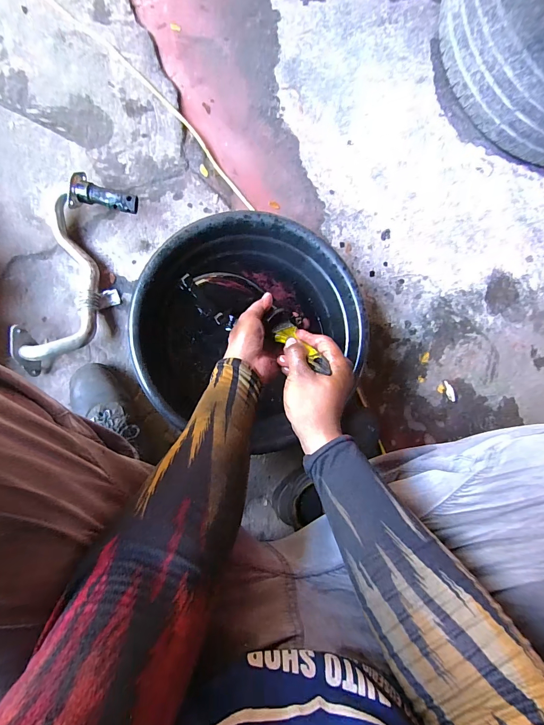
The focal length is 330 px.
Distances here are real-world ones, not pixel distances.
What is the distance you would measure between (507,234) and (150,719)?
1007mm

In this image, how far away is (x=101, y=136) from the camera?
25.03 inches

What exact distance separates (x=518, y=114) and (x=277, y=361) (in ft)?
2.497

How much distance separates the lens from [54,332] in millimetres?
588

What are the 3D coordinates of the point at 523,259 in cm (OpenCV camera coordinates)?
(57.3, -22.9, 81.4)

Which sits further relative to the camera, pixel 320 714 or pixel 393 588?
pixel 393 588

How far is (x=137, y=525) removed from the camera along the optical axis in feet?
0.749

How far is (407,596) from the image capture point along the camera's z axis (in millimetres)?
251

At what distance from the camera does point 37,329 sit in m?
0.578

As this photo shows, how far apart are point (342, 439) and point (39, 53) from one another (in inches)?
34.09

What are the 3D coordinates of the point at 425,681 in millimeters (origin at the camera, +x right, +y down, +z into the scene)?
(112, 237, 229)

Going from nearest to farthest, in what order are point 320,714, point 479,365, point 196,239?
1. point 320,714
2. point 196,239
3. point 479,365

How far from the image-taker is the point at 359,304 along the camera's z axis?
0.595 m

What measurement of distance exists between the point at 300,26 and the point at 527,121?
50.9 cm

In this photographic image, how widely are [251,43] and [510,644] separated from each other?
1011 millimetres

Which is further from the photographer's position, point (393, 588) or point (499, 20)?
point (499, 20)

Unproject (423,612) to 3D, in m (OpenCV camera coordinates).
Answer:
(0.115, 0.193, 0.242)

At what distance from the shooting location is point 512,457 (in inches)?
13.76

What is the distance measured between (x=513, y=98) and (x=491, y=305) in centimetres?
39.7

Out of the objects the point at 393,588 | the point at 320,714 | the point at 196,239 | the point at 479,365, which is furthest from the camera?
the point at 479,365

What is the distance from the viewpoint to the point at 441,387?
2.457ft

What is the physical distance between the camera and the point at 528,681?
0.684 feet
